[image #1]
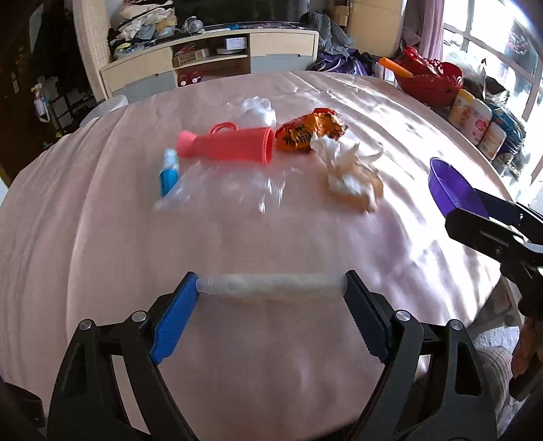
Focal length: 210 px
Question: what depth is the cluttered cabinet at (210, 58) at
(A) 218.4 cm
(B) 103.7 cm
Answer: B

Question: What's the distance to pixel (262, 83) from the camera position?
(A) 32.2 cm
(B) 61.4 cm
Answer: A

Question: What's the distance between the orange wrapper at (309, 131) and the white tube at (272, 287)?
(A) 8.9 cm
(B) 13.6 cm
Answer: B

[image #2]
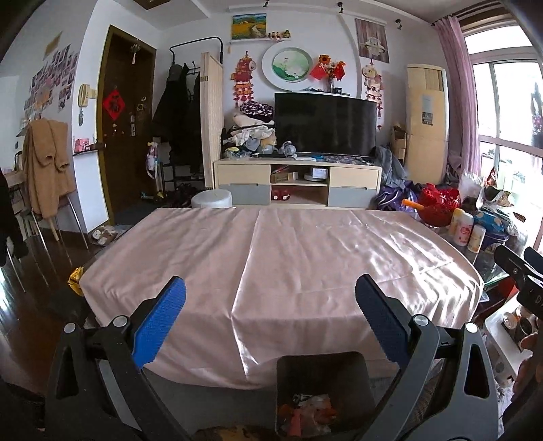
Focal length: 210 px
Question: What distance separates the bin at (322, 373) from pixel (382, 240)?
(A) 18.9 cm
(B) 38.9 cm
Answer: B

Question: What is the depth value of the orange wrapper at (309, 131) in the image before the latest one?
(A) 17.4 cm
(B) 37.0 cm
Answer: A

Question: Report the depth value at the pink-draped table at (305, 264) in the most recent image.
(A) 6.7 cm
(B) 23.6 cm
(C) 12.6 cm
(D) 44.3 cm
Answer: D

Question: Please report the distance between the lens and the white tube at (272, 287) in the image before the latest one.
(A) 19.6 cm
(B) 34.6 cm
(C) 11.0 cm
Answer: C

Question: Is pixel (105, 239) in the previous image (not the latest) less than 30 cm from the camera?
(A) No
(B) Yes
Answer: B

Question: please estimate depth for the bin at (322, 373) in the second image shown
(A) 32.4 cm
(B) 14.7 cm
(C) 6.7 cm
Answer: A

